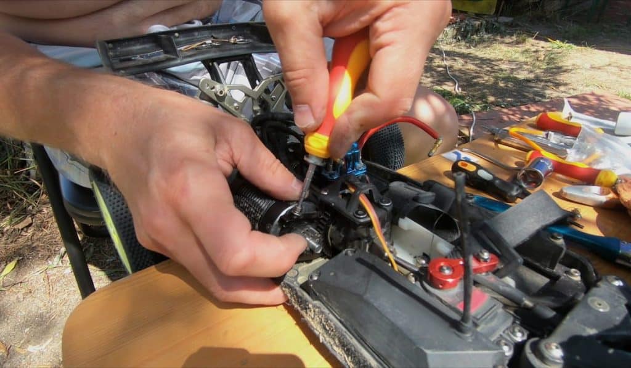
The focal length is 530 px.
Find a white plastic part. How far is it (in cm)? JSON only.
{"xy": [418, 241], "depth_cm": 37.4}
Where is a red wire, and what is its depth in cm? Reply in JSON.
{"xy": [395, 121], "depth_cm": 48.1}
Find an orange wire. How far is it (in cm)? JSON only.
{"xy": [376, 227], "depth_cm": 34.7}
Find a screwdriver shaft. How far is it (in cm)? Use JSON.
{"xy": [305, 188], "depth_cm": 36.6}
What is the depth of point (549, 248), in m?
0.356
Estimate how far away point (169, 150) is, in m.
0.331
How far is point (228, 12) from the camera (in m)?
0.674
